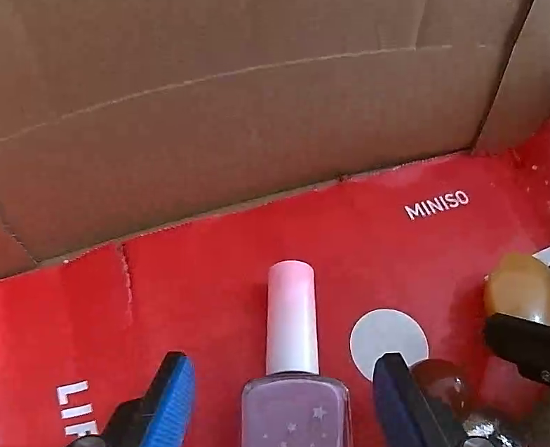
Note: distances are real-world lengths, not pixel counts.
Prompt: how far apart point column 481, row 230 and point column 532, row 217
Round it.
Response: 0.04 metres.

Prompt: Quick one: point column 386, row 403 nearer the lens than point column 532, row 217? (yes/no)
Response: Yes.

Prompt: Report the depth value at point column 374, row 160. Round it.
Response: 0.20 metres.

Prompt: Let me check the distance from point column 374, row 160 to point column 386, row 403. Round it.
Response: 0.12 metres.

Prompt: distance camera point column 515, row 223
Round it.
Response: 0.20 metres.

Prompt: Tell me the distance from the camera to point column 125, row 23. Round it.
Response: 0.11 metres.

